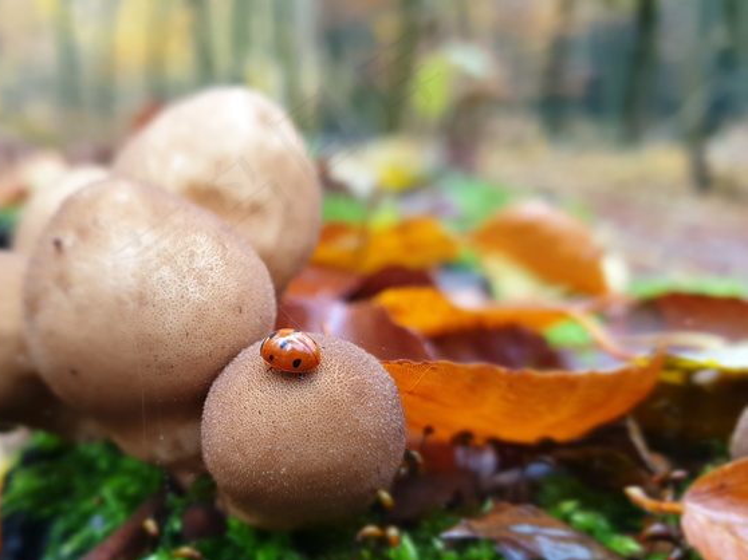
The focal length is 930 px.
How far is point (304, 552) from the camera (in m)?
0.128
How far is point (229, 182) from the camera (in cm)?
13.3
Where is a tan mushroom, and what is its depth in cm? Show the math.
Position in the image: (142, 307)
Edges: (137, 184), (145, 457)
Size in the image = sqrt((145 - 137)^2 + (457 - 184)^2) = 273 px
True size ≈ 3.4 cm
Depth = focal length * true size / size in the image = 930 * 3.4 / 273 = 11.6 cm
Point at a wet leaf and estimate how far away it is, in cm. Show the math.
Position in the image: (518, 398)
Edges: (402, 401), (652, 387)
Size in the image = sqrt((652 - 402)^2 + (401 - 387)^2) = 250 px
True size ≈ 3.3 cm
Depth = focal length * true size / size in the image = 930 * 3.3 / 250 = 12.3 cm
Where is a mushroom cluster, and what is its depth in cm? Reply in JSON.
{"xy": [172, 318], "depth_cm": 11.0}
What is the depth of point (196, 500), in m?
0.134
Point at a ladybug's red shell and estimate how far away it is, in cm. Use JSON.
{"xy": [291, 351], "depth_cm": 9.8}
